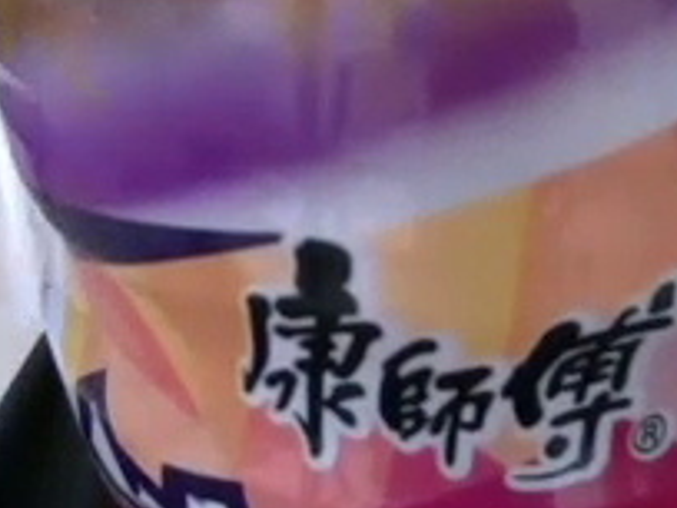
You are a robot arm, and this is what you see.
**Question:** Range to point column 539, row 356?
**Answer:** 6.6 cm

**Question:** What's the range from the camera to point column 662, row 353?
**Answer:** 6.8 cm

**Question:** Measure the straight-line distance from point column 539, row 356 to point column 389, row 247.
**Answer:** 1.2 cm

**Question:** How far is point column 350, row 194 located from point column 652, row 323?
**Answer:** 2.1 cm

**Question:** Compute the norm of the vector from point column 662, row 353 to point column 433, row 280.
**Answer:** 1.6 cm

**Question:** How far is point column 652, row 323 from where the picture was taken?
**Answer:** 6.7 cm

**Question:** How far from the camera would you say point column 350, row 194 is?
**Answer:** 6.2 cm

